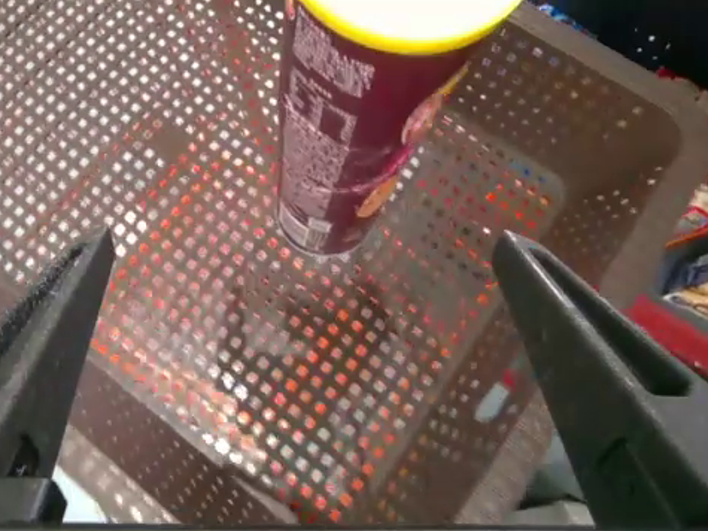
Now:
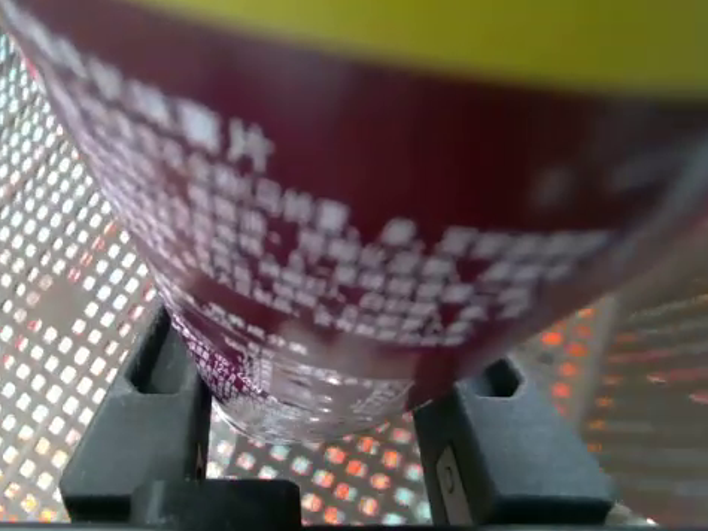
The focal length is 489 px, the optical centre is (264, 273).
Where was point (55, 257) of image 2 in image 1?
[165, 105]
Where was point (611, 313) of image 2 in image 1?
[562, 203]
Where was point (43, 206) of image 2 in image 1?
[155, 64]
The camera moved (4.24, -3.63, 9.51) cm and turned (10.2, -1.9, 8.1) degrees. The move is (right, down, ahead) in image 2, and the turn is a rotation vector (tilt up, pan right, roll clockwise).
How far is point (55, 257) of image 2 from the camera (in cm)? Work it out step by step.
In image 1: (165, 105)
Lens distortion: small
Without the rotation = (165, 105) rotated by (-10.2, 1.9, -8.1) degrees = (170, 212)
Parallax in x = 170 - 55 = 115 px
Pixels from centre = 170 - 264 = -94 px
Depth = (focal length · move right - pixels from centre · move ahead) / parallax = (489 · 4.24 - (-94) · 9.51) / 115 = (2073.36 - (-893.94)) / 115 = 2967.3 / 115 = 25.8 cm
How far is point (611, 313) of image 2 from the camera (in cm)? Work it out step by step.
In image 1: (562, 203)
Lens distortion: small
Without the rotation = (562, 203) rotated by (-10.2, 1.9, -8.1) degrees = (572, 247)
Parallax in y = 247 - 313 = -66 px
Pixels from centre = 247 - 273 = -26 px
Depth = (focal length · move down - pixels from centre · move ahead) / parallax = (489 · (-3.63) - (-26) · 9.51) / (-66) = (-1775.07 - (-247.26)) / (-66) = -1527.81 / (-66) = 23.1 cm
